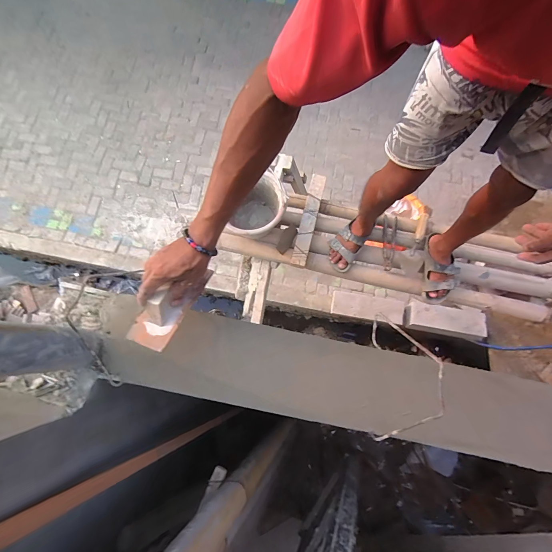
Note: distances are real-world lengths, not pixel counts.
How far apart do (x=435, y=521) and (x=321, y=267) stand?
1728 millimetres

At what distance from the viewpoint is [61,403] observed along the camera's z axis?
1.634ft

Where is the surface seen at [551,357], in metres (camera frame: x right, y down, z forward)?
(1.938, 0.574, 2.029)

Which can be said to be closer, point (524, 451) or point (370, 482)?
point (524, 451)

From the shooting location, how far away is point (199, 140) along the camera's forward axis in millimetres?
2608

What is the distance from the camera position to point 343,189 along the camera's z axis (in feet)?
8.257

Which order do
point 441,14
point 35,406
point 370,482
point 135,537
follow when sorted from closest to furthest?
point 441,14 → point 35,406 → point 135,537 → point 370,482

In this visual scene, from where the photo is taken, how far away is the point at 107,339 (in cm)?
53.8

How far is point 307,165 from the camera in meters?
2.611

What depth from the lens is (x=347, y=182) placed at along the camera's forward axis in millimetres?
2526

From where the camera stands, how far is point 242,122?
35.3 centimetres

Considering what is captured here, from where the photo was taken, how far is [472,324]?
6.769 ft

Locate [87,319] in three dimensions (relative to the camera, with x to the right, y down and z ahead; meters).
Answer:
(-0.357, 0.081, 0.546)

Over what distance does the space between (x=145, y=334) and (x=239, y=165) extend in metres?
0.303

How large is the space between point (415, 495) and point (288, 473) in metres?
0.762

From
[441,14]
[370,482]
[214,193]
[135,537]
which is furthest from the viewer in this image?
[370,482]

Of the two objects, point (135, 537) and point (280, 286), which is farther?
point (280, 286)

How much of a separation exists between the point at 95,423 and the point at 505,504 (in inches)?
93.32

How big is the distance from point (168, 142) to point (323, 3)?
8.789 ft

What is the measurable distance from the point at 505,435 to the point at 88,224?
287.1cm

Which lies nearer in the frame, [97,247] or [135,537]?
[135,537]

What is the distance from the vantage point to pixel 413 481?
5.703 feet

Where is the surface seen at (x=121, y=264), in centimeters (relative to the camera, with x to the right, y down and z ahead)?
(-126.3, -9.6, 234.7)
